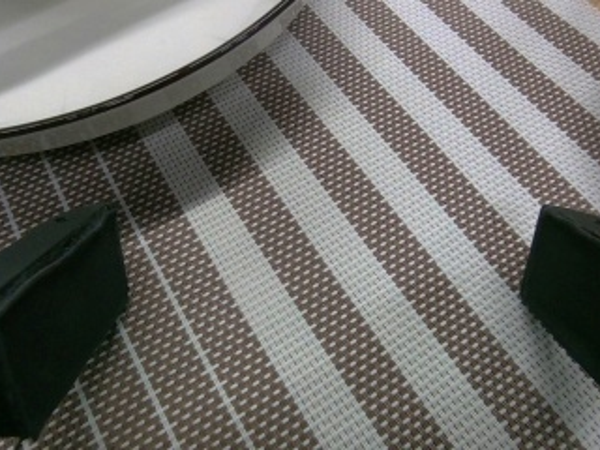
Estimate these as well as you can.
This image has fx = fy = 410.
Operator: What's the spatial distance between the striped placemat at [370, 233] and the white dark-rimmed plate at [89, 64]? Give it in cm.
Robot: Somewhere around 8.9 cm.
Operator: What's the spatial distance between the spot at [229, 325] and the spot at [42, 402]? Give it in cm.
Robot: Somewhere around 3.9 cm.
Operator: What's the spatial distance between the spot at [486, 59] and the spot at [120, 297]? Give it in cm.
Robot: Somewhere around 12.3 cm.
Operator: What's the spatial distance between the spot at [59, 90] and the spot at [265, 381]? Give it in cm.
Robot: Somewhere around 9.1 cm.
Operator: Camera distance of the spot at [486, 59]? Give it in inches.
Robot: About 4.9 in from the camera.
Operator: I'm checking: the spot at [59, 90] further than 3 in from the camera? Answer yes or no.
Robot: Yes
